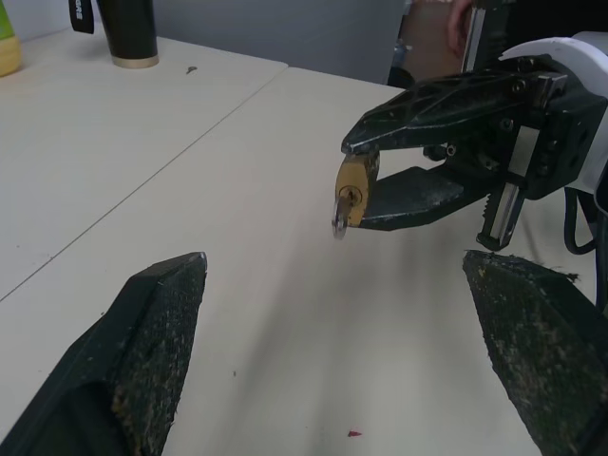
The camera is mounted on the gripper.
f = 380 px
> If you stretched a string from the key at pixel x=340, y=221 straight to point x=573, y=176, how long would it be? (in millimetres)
96 mm
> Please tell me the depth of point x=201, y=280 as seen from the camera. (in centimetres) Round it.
10 cm
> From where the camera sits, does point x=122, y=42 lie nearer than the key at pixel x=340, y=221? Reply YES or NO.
NO
